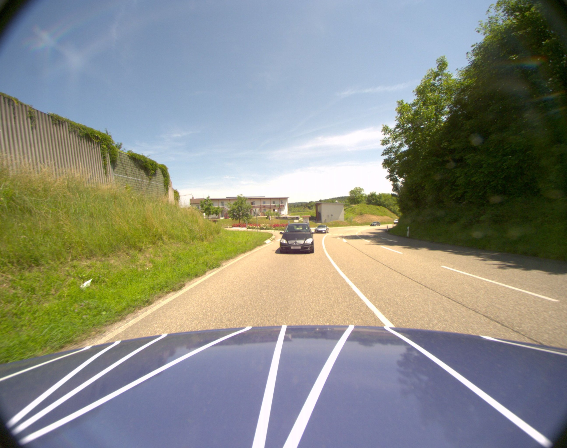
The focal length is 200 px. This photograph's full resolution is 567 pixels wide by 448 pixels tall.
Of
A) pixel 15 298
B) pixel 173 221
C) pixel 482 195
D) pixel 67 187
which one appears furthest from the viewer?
pixel 482 195

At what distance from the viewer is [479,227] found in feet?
43.7

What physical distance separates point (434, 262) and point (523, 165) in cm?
813

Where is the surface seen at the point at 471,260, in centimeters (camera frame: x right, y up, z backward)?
(903, -167, -963)

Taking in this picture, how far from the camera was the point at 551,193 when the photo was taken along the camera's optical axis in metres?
9.77

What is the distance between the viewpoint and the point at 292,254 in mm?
11441

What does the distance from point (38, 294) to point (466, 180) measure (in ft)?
75.1

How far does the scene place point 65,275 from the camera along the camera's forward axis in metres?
4.56

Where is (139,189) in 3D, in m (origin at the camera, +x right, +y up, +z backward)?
(-9.89, 2.52, -13.60)

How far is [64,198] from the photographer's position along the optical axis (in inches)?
229

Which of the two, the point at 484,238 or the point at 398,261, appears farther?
the point at 484,238

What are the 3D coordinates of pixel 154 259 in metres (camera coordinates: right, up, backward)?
(-4.68, -1.19, -7.17)

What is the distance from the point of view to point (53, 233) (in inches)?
196

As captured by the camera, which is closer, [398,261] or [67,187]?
[67,187]

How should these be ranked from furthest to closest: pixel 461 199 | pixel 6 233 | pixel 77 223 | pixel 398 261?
pixel 461 199 → pixel 398 261 → pixel 77 223 → pixel 6 233

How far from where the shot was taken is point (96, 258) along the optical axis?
549 centimetres

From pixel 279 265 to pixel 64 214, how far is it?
23.1 ft

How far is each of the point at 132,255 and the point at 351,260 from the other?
8.90m

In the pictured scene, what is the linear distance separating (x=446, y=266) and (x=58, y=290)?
12.2 metres

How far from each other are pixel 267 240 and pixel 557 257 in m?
15.3

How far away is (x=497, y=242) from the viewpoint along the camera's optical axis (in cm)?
1102

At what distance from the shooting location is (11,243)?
13.8 ft

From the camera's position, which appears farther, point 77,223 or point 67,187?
point 67,187
